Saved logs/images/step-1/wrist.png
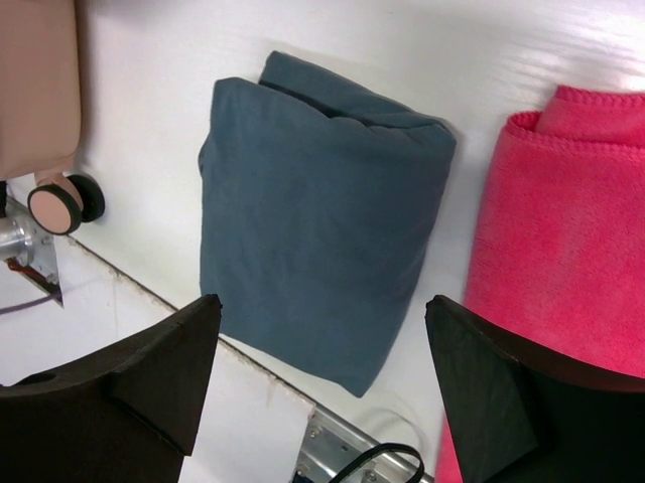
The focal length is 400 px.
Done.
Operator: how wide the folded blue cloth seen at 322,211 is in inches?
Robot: ~6.1 in
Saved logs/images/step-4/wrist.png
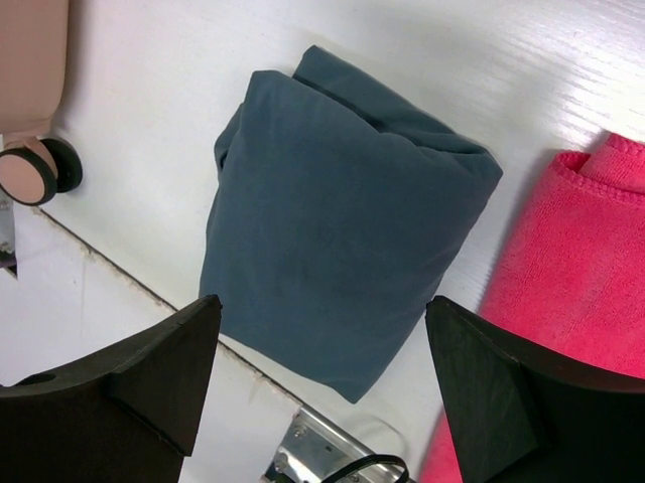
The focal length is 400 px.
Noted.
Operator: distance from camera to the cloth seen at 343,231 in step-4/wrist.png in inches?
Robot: ~9.4 in
